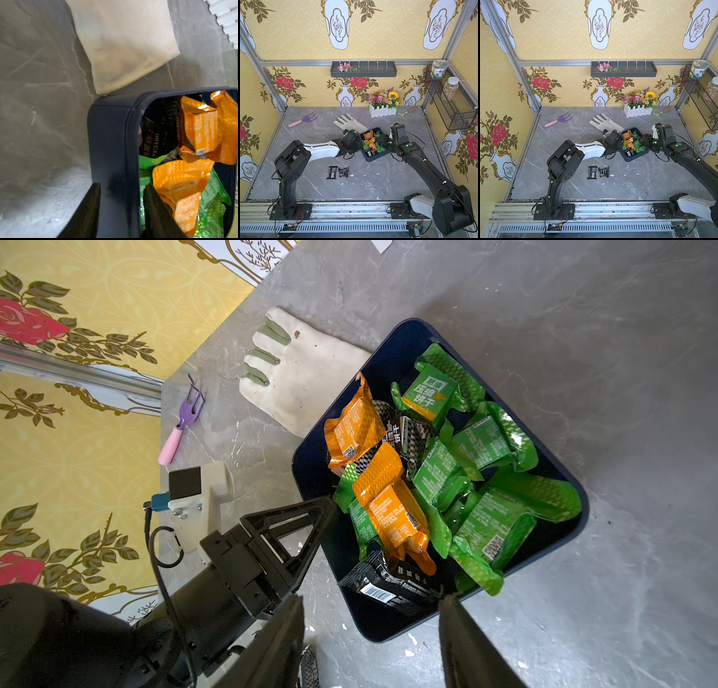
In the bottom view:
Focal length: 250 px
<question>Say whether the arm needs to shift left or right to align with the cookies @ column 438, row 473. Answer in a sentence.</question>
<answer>With respect to the fingers, the cookies @ column 438, row 473 is located on the right.</answer>
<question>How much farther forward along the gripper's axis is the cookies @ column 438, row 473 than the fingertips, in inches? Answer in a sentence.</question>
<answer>The gripper's remaining advance to be level with the cookies @ column 438, row 473 is 4.2 in.</answer>
